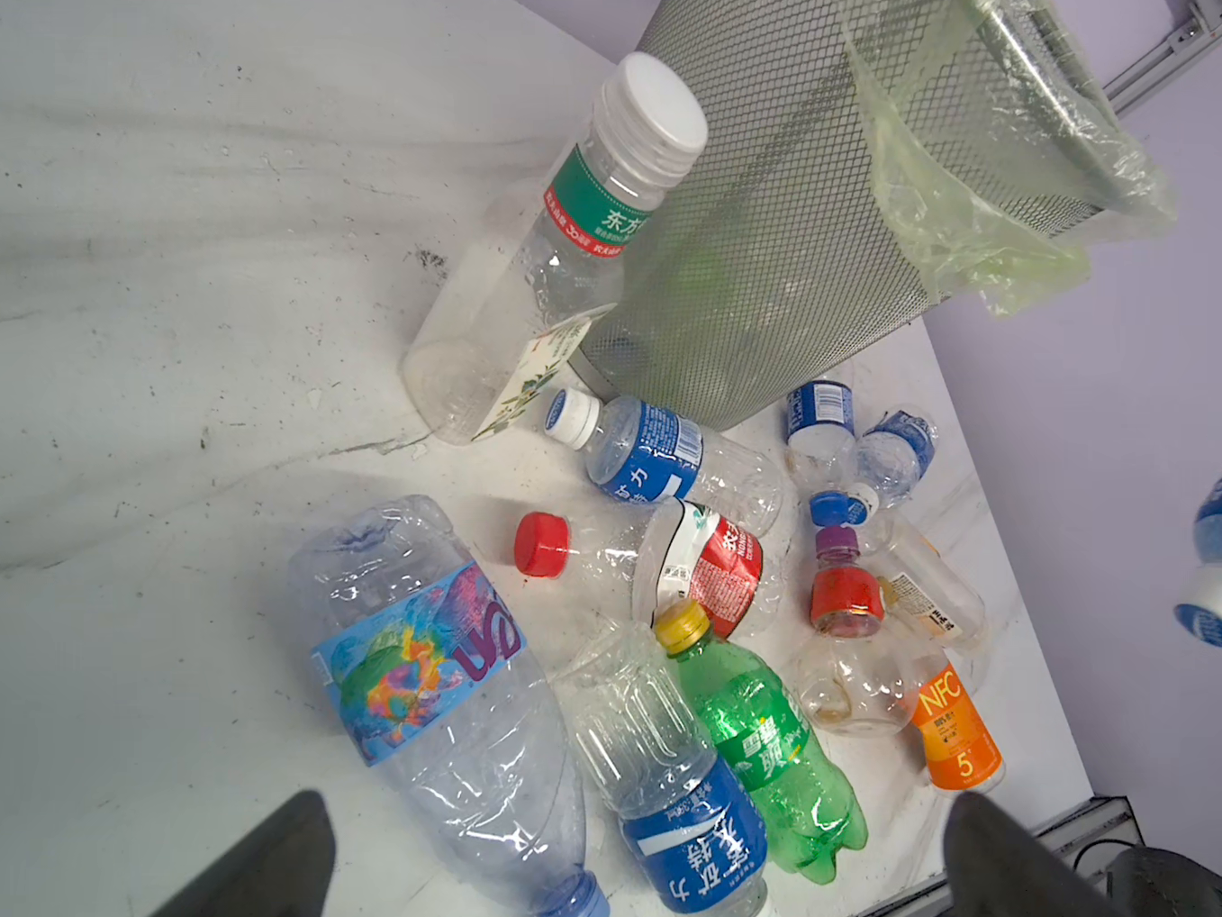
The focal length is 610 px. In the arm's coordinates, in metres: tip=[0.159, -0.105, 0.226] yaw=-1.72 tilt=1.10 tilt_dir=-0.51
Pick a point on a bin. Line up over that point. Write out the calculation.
Bin: pixel (779, 231)
Going straight down, the gripper lands at: (330, 850)
Offset right in the image ~ 0.112 m
Offset up in the image ~ 0.246 m
Image right, in the arm's axes = (cos(yaw), sin(yaw)) = (cos(-1.72), sin(-1.72)) = (-0.149, -0.989)
Image up, in the arm's axes = (-sin(yaw), cos(yaw)) = (0.989, -0.149)
Move = offset right * image right + offset up * image up = 0.112 * (-0.149, -0.989) + 0.246 * (0.989, -0.149) = (0.227, -0.147) m
Goal = tip + move = (0.159, -0.105) + (0.227, -0.147) = (0.386, -0.252) m
Distance to move = sqrt(0.227**2 + (-0.147)**2) = 0.270 m
Lined up already (within 0.02 m)? 0.270 >= 0.02, so no
